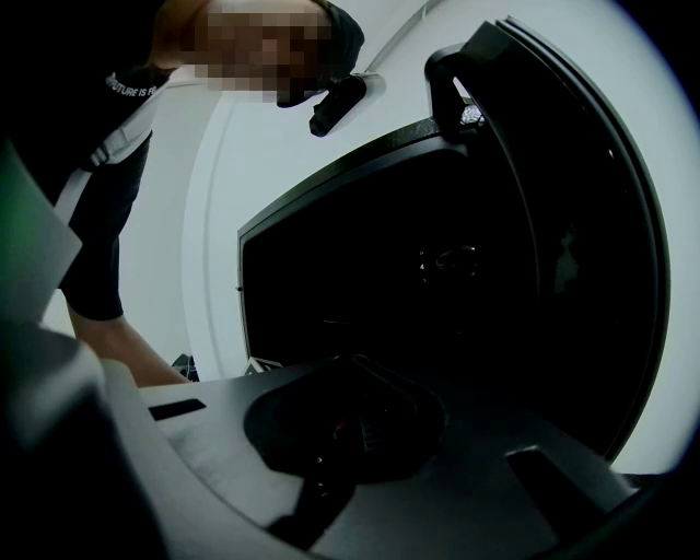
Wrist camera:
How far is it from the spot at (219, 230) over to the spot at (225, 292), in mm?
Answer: A string stretched from the spot at (219, 230) to the spot at (225, 292) would measure 260 mm.
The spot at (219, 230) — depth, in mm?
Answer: The z-distance from the camera to the spot at (219, 230) is 565 mm.
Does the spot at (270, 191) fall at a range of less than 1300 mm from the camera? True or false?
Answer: true
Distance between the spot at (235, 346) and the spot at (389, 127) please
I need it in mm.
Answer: distance from the spot at (235, 346) to the spot at (389, 127) is roughly 1389 mm
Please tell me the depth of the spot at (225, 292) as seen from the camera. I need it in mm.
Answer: The photo places the spot at (225, 292) at a depth of 574 mm.
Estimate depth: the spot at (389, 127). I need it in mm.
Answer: The camera is separated from the spot at (389, 127) by 769 mm.
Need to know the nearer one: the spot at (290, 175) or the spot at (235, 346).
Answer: In the depth comparison of the spot at (290, 175) and the spot at (235, 346), the closer one is the spot at (235, 346).
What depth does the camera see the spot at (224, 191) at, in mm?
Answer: Looking through the camera, the spot at (224, 191) is about 569 mm away.
